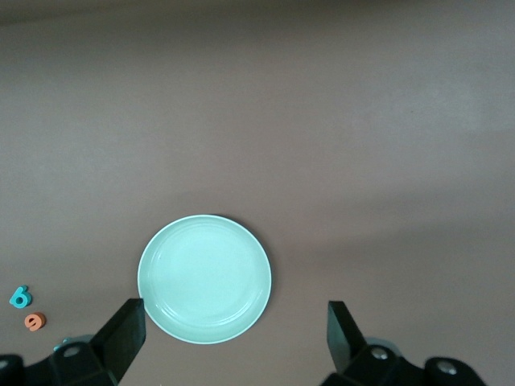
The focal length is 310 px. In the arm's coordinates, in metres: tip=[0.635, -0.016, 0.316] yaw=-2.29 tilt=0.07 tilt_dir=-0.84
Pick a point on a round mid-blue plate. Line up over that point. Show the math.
Round mid-blue plate: pixel (204, 275)
Going straight down, the gripper lands at: (249, 222)
Gap right in the picture ≈ -0.071 m
Gap up in the picture ≈ -0.082 m
Picture right, in the arm's axes = (cos(yaw), sin(yaw)) = (cos(-2.29), sin(-2.29)) = (-0.659, -0.752)
Picture up, in the arm's axes = (-sin(yaw), cos(yaw)) = (0.752, -0.659)
Move = gap right * picture right + gap up * picture up = -0.071 * (-0.659, -0.752) + (-0.082) * (0.752, -0.659) = (-0.015, 0.107) m
New position = tip + move = (0.635, -0.016) + (-0.015, 0.107) = (0.620, 0.091) m
Distance to move = sqrt((-0.015)^2 + 0.107^2) = 0.108 m
Lined up already (within 0.02 m)? 0.108 >= 0.02, so no
